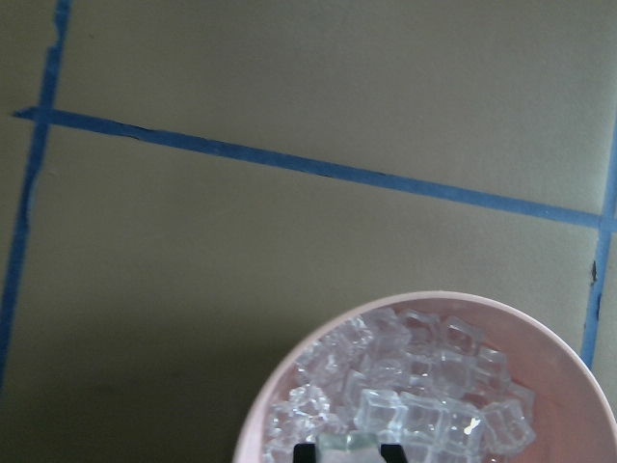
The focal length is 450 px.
Prompt: What is the depth value of the surface at <378, 173>, in mm?
Response: 316

Prompt: What is the depth value of the surface at <155, 347>, in mm?
Response: 302

Prompt: What is the depth value of the surface at <355, 137>, in mm?
Response: 315

Prompt: What is the depth value of the surface at <501, 340>, in mm?
Response: 267

